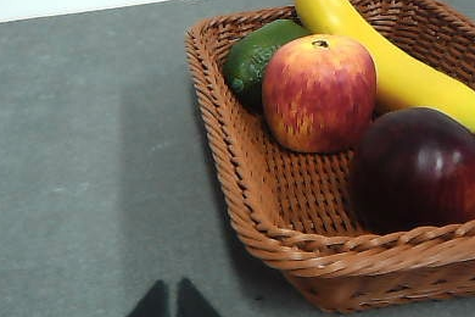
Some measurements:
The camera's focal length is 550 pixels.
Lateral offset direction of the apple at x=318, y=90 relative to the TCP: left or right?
right
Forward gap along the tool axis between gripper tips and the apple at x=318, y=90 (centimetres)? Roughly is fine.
21
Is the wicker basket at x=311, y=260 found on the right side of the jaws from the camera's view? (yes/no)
yes
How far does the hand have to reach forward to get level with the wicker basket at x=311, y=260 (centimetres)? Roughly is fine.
8
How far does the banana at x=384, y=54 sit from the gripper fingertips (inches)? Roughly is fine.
12
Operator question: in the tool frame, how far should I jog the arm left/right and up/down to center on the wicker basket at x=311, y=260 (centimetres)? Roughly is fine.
right 5, down 4
